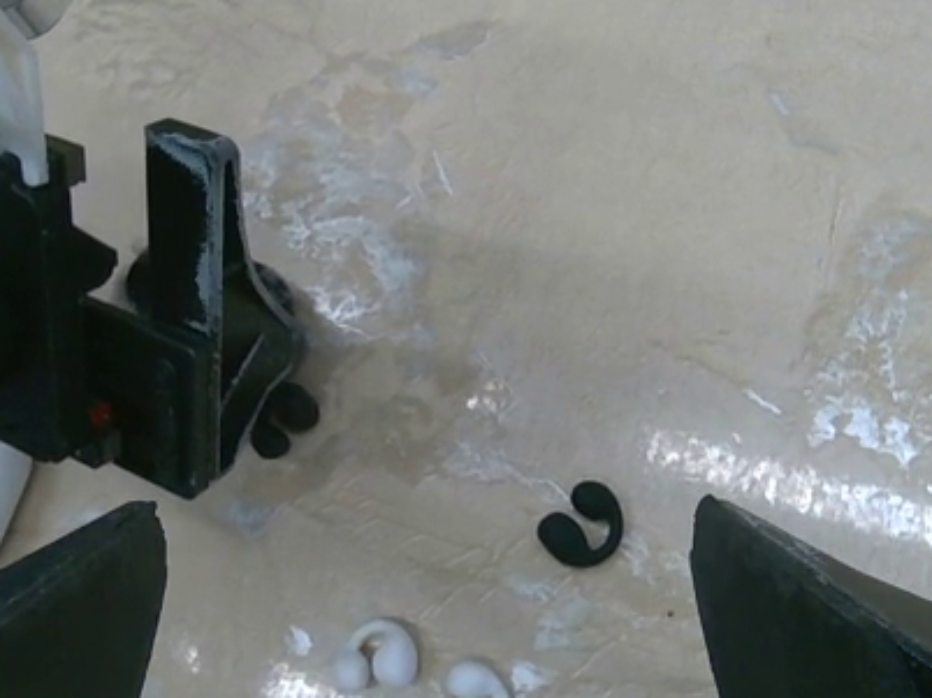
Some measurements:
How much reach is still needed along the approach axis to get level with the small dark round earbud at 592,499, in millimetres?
Close to 77mm.
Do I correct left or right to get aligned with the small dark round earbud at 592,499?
I'm going with right.
